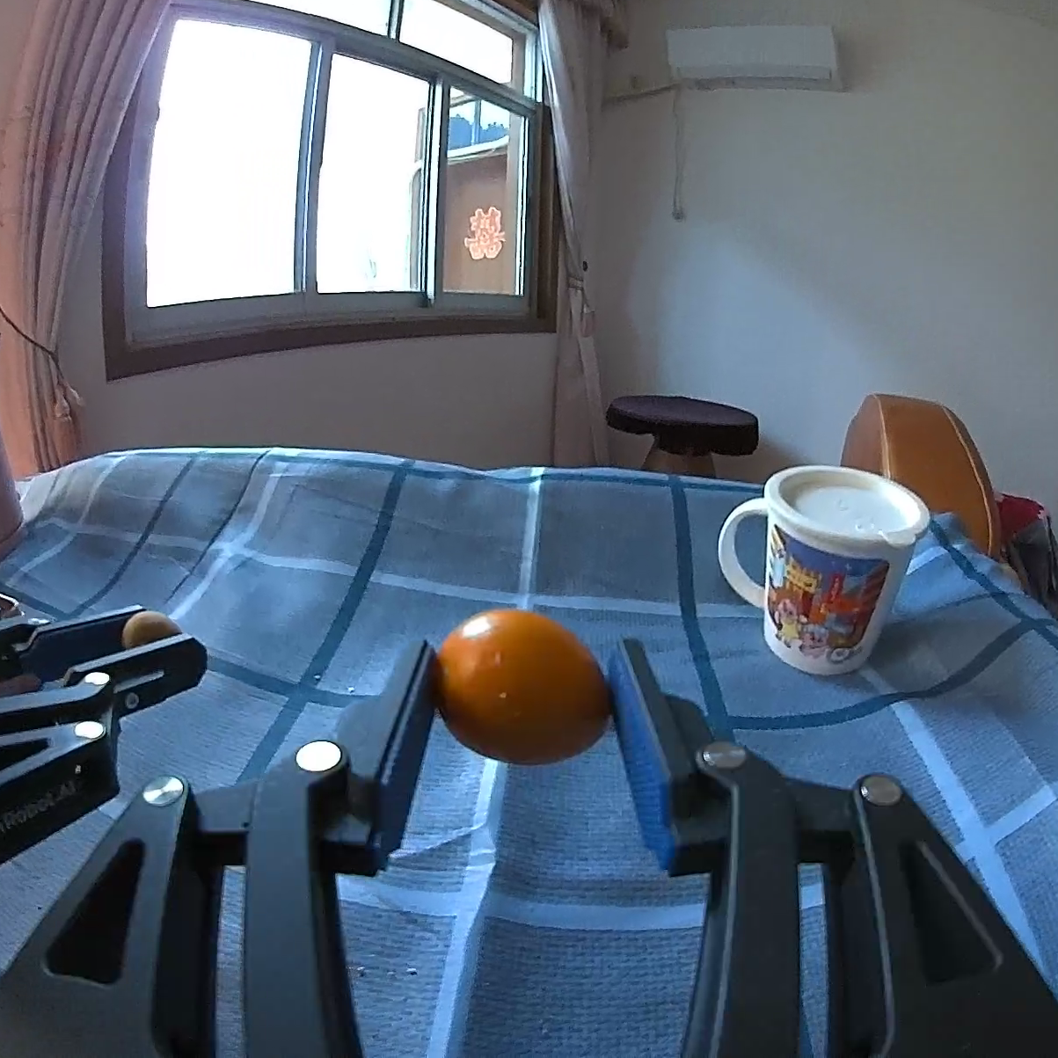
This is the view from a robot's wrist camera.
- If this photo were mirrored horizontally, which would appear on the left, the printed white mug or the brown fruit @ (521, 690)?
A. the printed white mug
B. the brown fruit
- A. the printed white mug
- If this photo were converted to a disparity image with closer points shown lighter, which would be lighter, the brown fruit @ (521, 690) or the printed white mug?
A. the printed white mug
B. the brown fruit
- B. the brown fruit
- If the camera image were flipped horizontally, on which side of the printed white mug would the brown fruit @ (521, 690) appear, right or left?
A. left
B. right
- B. right
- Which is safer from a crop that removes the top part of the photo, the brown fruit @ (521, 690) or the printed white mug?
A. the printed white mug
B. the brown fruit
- B. the brown fruit
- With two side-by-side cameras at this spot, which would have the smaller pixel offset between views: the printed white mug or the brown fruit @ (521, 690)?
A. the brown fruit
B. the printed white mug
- B. the printed white mug
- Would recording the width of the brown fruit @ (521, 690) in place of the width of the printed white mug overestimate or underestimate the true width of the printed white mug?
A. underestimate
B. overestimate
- A. underestimate
